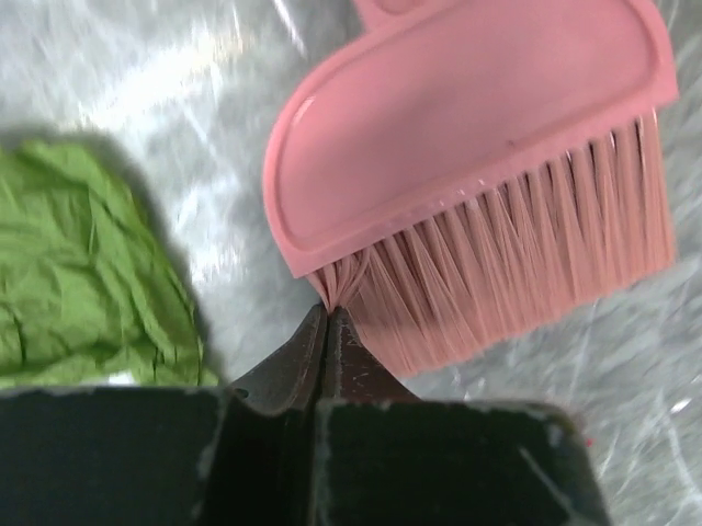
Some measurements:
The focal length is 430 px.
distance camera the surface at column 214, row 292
about 14.5 centimeters

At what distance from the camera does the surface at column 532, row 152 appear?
about 12.4 centimeters

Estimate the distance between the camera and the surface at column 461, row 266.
about 14.2 centimeters

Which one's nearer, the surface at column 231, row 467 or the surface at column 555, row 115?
the surface at column 231, row 467

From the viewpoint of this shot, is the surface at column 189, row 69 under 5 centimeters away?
no

